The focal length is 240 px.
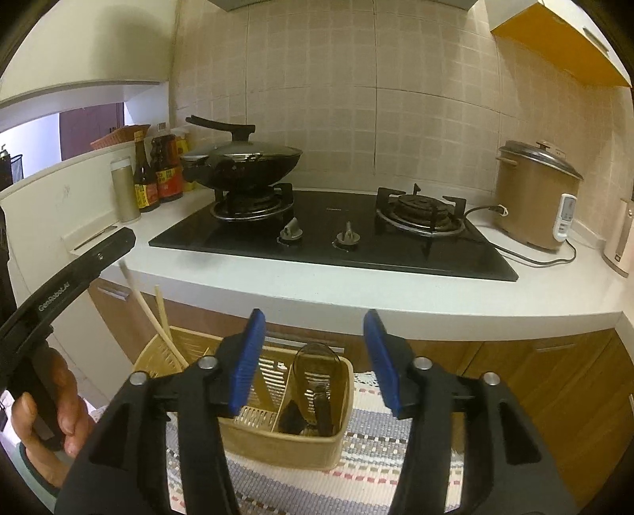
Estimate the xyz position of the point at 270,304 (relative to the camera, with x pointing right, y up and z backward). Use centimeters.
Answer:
(-5.9, -6.2, -31.3)

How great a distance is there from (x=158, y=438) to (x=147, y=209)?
820 millimetres

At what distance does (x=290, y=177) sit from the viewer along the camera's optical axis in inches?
32.90

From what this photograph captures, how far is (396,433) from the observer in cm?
22.8

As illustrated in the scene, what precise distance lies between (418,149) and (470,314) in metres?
0.628

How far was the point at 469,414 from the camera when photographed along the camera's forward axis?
2.38 inches

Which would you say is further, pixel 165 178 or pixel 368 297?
pixel 165 178

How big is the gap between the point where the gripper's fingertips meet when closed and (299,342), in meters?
0.229

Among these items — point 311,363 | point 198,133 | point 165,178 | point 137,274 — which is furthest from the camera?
point 198,133

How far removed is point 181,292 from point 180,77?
93.6 centimetres

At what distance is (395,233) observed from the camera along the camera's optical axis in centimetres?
46.2

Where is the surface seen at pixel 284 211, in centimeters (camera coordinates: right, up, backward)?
(-7.4, 10.9, -57.2)

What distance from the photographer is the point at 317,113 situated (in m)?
0.709

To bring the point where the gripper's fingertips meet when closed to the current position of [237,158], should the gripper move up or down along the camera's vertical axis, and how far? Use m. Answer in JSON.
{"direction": "up", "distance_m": 0.220}

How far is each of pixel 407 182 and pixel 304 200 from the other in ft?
1.219

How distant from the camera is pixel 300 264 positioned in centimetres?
37.3

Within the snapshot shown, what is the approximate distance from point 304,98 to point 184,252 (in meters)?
0.624

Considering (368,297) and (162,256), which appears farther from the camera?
(162,256)

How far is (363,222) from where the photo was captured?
512 millimetres

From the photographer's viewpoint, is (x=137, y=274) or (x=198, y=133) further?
(x=198, y=133)

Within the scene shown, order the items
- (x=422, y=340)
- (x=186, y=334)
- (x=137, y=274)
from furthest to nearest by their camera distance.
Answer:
(x=137, y=274) → (x=422, y=340) → (x=186, y=334)

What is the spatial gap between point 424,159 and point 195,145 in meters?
0.873

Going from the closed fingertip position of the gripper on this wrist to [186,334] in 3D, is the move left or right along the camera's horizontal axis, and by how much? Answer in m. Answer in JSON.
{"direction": "left", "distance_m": 0.128}

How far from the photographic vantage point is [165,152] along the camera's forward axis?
0.688 m

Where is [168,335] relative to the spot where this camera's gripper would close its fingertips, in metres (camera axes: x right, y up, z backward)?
(-0.149, -0.041, -0.074)

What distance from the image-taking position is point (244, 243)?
0.428m

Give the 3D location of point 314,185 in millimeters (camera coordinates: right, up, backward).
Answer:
(-4, 252, -835)
